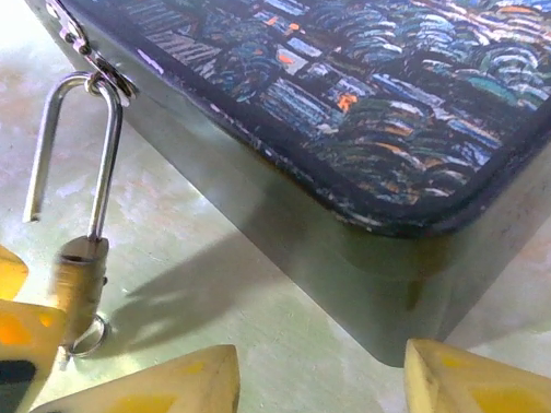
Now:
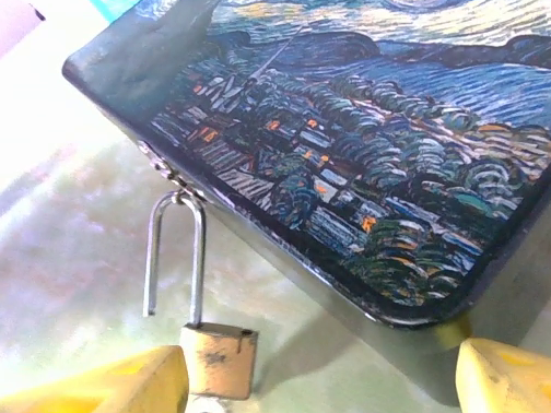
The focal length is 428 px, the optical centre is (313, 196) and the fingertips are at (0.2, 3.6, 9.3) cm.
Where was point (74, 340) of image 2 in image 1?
out of view
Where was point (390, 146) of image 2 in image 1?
[383, 20]
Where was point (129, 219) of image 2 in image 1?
[35, 117]
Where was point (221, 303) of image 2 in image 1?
[128, 218]
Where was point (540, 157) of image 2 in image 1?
out of view
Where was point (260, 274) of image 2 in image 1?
[178, 190]
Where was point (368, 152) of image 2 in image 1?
[354, 24]
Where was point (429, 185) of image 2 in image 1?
[432, 64]
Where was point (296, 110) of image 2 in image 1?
out of view
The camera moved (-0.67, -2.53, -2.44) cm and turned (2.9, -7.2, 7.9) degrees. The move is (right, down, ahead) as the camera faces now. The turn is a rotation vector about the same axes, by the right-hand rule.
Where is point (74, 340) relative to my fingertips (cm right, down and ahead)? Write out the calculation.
Same point in image 1: out of view, so can't triangulate
Depth ≈ 22.6 cm
Right of the camera ≈ -12.8 cm
Down from the camera ≈ 7.7 cm
Offset = (right, down, depth) - fingertips = (-12.8, 7.7, 22.6) - (0.2, 3.6, 9.3) = (-13.0, 4.1, 13.3) cm
Between the fingers? no
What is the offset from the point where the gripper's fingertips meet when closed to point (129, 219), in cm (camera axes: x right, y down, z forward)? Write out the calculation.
Same point in image 1: (35, 117)
Lens distortion: small
With the camera's turn undone = (35, 117) rotated by (-2.9, 7.2, -7.9) degrees = (101, 176)
Parallax in y = 176 - 219 = -43 px
Pixels from centre = 176 - 196 = -20 px
Depth = (focal length · move down - pixels from centre · move ahead) / parallax = (428 · (-2.53) - (-20) · (-2.44)) / (-43) = (-1082.84 - 48.8) / (-43) = -1131.64 / (-43) = 26.3 cm
Right of the camera = (x - centre x) · depth / focal length = (129 - 313) · 26.3 / 428 = -11.3 cm
Down from the camera = (y - centre y) · depth / focal length = (219 - 196) · 26.3 / 428 = 1.4 cm
Offset = (right, down, depth) - fingertips = (-11.3, 1.4, 26.3) - (0.2, 3.6, 9.3) = (-11.5, -2.2, 17.0) cm
Between the fingers? no
